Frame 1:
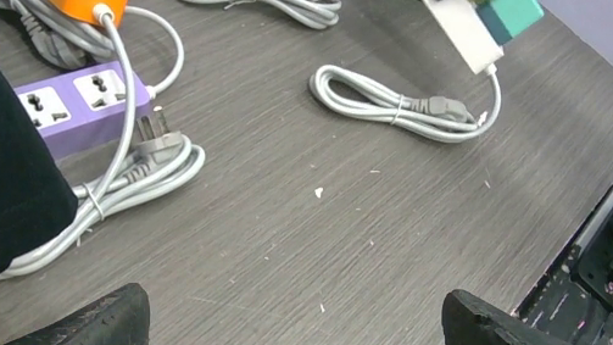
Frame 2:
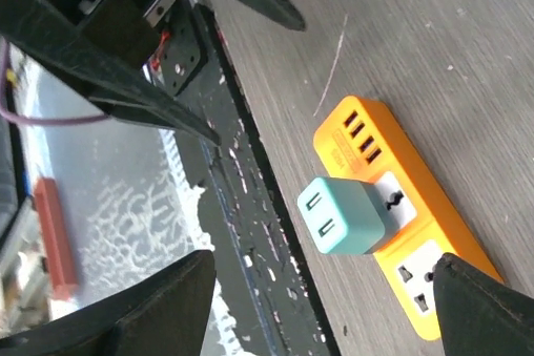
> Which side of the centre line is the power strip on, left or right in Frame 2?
Right.
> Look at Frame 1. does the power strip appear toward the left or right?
Left.
